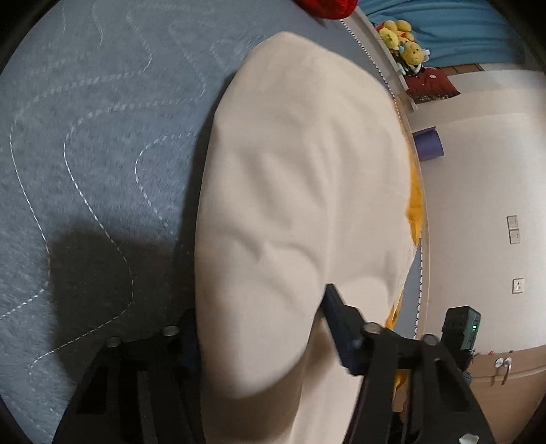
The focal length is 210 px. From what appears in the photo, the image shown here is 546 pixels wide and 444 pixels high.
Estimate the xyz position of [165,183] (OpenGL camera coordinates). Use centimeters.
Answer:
(-6.6, 3.0, -11.7)

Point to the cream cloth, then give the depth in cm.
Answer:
[300, 178], 10.0 cm

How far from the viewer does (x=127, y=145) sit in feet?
0.323

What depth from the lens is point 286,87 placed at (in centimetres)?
10.4

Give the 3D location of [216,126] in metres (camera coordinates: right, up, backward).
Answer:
(-0.031, 0.059, -0.106)

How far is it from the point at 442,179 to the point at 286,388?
1.467 meters

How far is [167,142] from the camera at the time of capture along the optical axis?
0.384ft

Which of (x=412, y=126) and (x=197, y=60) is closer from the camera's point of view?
(x=197, y=60)

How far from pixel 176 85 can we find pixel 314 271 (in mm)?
163

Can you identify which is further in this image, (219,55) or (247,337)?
(219,55)

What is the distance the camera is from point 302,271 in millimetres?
99

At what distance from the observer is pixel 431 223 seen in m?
0.996

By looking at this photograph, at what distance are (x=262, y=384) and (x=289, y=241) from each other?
0.070m

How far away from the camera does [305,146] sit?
0.327 ft

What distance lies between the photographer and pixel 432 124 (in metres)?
0.912

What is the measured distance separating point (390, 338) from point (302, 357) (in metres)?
0.047

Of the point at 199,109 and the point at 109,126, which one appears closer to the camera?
the point at 109,126

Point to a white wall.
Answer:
(478, 205)

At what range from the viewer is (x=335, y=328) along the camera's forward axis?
9.2cm
